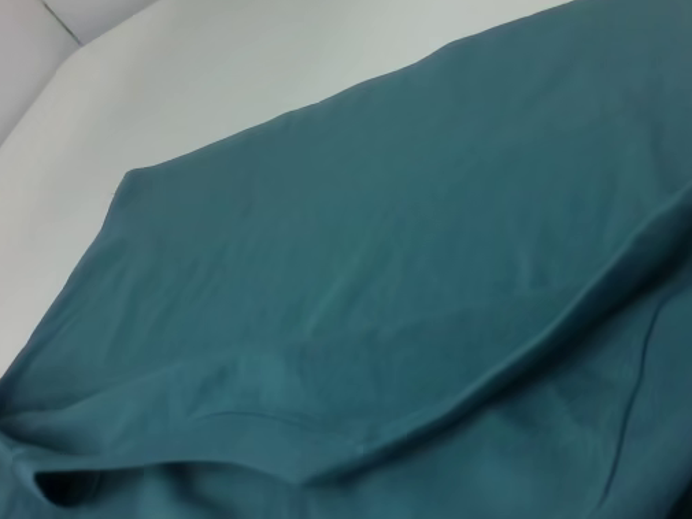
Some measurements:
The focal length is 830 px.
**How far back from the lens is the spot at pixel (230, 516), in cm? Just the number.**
36.0

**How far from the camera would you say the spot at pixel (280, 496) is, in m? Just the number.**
0.350

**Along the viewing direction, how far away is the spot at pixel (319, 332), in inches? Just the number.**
16.2

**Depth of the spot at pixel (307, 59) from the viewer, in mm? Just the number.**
677

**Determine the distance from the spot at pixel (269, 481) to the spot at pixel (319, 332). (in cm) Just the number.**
8.2

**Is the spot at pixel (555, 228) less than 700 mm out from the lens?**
Yes

